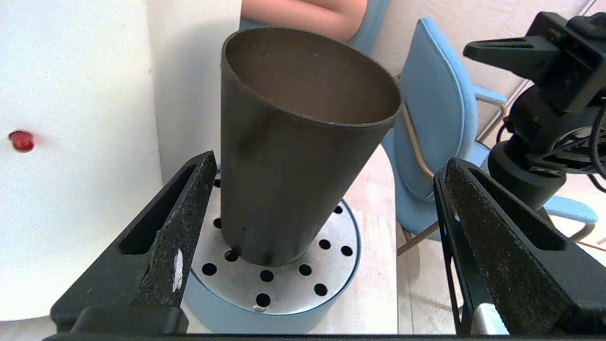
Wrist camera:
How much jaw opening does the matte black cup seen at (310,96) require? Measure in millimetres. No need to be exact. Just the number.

65

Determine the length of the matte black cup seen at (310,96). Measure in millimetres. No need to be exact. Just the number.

108

